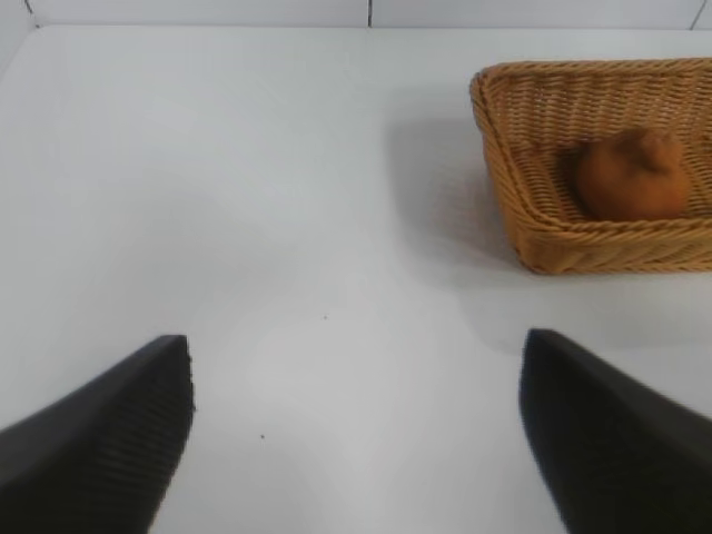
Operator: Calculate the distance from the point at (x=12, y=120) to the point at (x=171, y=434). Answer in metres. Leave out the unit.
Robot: 0.550
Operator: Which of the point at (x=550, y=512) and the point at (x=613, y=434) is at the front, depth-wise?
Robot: point at (x=613, y=434)
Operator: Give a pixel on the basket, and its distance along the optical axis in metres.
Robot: (x=523, y=213), 0.380 m
